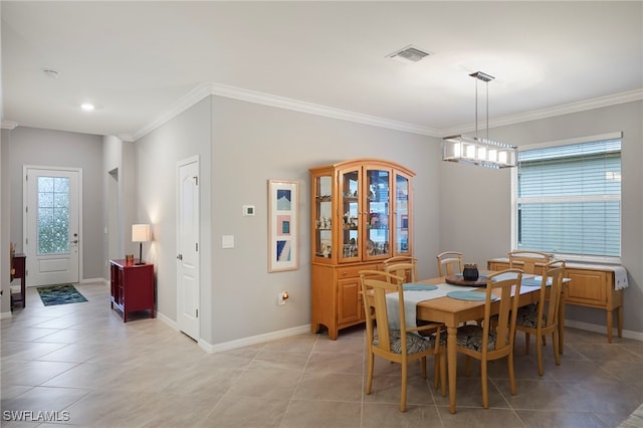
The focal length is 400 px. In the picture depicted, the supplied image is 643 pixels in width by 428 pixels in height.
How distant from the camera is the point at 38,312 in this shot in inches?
226

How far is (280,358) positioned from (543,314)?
2453mm

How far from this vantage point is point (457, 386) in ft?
10.6

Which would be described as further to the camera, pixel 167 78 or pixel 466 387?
pixel 167 78

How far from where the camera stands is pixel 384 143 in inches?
221

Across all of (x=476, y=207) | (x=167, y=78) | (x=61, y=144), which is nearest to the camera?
(x=167, y=78)

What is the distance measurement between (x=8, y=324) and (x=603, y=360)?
6.88 metres

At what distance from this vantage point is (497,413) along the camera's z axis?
9.18ft

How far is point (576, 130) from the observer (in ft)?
16.0

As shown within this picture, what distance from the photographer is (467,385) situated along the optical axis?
3.26 meters

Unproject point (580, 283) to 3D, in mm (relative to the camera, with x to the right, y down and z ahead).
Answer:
(2929, 791, 4504)

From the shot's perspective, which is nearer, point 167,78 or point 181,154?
point 167,78

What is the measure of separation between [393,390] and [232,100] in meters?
3.18

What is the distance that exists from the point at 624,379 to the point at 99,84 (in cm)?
555

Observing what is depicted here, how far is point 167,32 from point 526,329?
379cm

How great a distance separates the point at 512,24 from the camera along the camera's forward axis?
281cm

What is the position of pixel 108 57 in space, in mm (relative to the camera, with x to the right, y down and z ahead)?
(-1789, -1309, 3334)

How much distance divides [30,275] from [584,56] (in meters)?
9.34

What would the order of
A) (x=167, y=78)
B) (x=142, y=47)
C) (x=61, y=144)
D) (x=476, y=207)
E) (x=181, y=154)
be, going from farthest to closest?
1. (x=61, y=144)
2. (x=476, y=207)
3. (x=181, y=154)
4. (x=167, y=78)
5. (x=142, y=47)

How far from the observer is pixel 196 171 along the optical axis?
4.36 m

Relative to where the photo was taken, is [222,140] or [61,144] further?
[61,144]

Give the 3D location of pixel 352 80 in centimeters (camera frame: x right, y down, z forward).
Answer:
(30, -132, 393)

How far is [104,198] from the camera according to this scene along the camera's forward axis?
27.0ft
